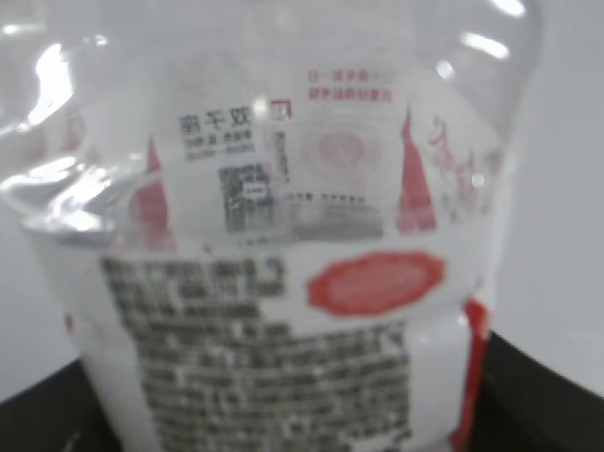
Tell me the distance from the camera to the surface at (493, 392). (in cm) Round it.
The surface at (493, 392) appears at a camera distance of 7 cm.
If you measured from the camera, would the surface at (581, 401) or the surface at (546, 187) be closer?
Comparing the surface at (581, 401) and the surface at (546, 187), the smaller distance from the camera belongs to the surface at (581, 401).
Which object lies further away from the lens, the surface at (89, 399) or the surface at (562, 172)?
Of the surface at (89, 399) and the surface at (562, 172), the camera is farther from the surface at (562, 172).
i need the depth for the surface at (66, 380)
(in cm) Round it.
The estimated depth of the surface at (66, 380) from the camera is 8 cm.
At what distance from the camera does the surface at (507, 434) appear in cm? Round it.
The range from the camera to the surface at (507, 434) is 6 cm.
